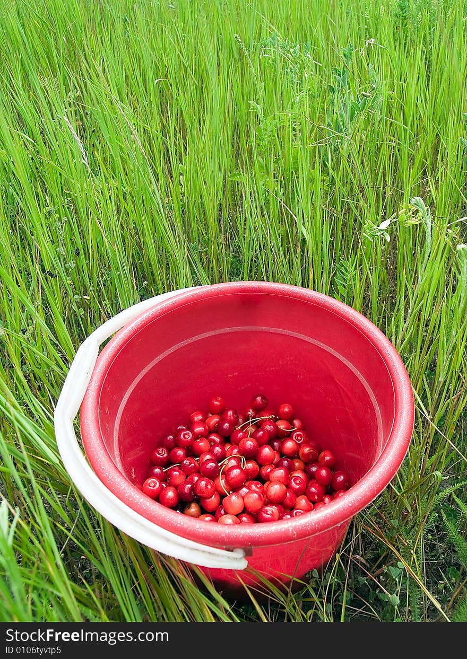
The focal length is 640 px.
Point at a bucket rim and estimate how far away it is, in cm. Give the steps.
Pixel: (280, 526)
Endpoints: (82, 434), (412, 426)
Size in pixels = sqrt((412 - 82)^2 + (434 - 426)^2) = 330 px
Real size: about 24.6 cm
Depth = focal length * real size / size in pixels = 640 * 24.6 / 330 = 47.7 cm
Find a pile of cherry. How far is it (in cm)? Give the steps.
Pixel: (243, 467)
Endpoints: (152, 463), (347, 475)
Size in pixels = sqrt((347 - 152)^2 + (475 - 463)^2) = 195 px
Real size: about 19.0 cm
Depth = focal length * real size / size in pixels = 640 * 19.0 / 195 = 62.4 cm
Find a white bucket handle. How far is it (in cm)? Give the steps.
Pixel: (89, 476)
Endpoints: (76, 354), (175, 558)
Size in pixels = sqrt((175 - 76)^2 + (558 - 354)^2) = 227 px
Real size: about 16.6 cm
Depth = focal length * real size / size in pixels = 640 * 16.6 / 227 = 46.8 cm
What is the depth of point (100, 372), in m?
0.534
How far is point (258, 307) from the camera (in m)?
0.625
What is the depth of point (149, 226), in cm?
68.9
